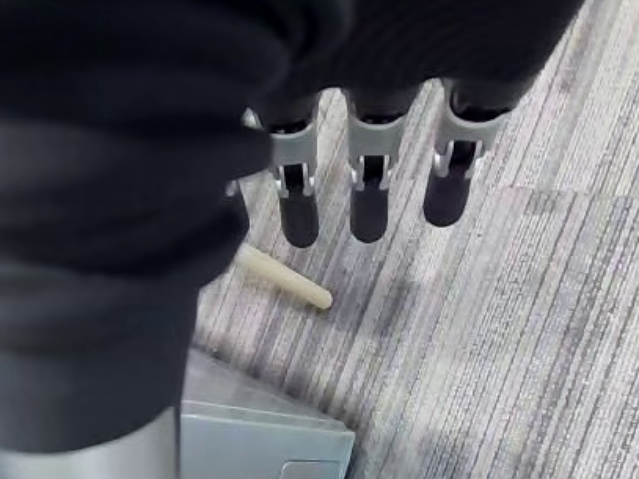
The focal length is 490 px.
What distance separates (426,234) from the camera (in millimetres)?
564

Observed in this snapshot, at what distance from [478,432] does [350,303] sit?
0.657 ft

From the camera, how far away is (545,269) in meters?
0.484

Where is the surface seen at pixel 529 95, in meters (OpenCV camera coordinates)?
(0.221, -0.148, 0.568)

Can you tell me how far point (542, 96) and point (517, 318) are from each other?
9.39 inches

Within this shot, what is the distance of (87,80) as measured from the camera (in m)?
0.046

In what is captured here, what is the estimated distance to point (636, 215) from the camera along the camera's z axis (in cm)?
46.4

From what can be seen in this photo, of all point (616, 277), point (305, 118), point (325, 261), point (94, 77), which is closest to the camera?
point (94, 77)

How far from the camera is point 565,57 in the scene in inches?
22.13

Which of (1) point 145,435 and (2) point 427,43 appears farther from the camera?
(2) point 427,43

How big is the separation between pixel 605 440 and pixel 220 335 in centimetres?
46.5

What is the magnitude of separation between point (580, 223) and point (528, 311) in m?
0.094

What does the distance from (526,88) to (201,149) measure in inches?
3.95

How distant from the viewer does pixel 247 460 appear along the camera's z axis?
356mm

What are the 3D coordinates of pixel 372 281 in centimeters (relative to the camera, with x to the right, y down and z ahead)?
(6.2, 5.0, 57.5)

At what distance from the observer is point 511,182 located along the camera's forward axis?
1.762ft

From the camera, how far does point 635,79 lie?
0.514m

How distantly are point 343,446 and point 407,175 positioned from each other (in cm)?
32.3

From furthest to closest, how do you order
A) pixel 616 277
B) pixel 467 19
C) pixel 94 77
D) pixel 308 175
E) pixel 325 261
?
pixel 325 261 > pixel 616 277 > pixel 308 175 > pixel 467 19 > pixel 94 77

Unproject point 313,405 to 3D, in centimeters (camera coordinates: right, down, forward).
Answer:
(-0.7, 19.3, 55.5)

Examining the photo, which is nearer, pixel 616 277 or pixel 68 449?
pixel 68 449

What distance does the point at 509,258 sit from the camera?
0.506 m
